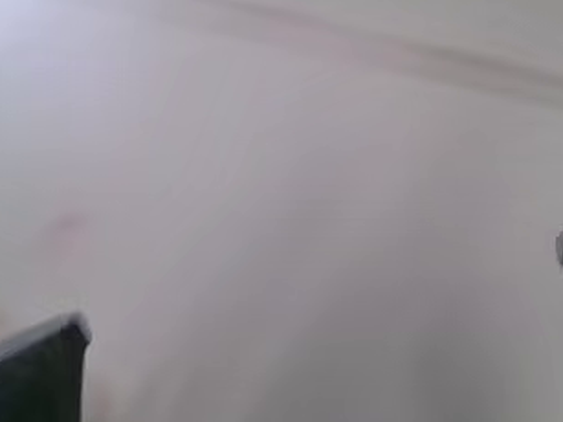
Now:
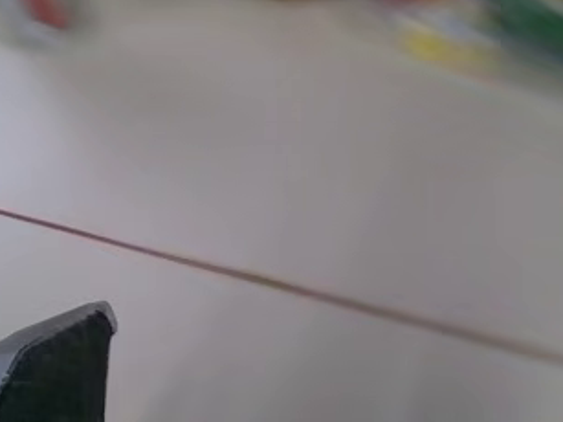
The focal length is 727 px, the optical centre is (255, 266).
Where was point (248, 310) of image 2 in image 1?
[521, 122]
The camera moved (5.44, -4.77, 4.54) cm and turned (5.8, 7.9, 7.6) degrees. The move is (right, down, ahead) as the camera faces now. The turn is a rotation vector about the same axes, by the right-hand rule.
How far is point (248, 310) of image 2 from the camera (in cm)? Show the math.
Same point in image 1: (521, 122)
Lens distortion: small
Corrected for the turn = (521, 122) rotated by (-5.8, -7.9, -7.6) degrees = (394, 176)
Parallax in x = 394 - 248 = 146 px
Pixels from centre = 394 - 255 = 139 px
Depth = (focal length · move right - pixels from centre · move ahead) / parallax = (727 · 5.44 - 139 · 4.54) / 146 = (3954.88 - 631.06) / 146 = 3323.82 / 146 = 22.8 cm
